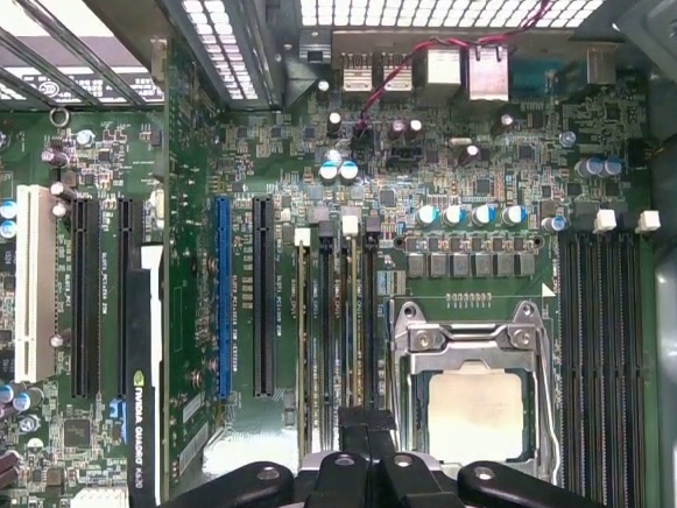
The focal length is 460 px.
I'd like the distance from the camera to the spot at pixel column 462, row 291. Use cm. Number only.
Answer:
21.7
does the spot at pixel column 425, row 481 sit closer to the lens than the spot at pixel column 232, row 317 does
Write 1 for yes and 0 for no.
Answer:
1
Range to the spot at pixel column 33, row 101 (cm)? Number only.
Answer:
20.5
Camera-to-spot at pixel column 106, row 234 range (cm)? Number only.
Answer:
21.4
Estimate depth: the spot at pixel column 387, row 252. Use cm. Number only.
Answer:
21.7
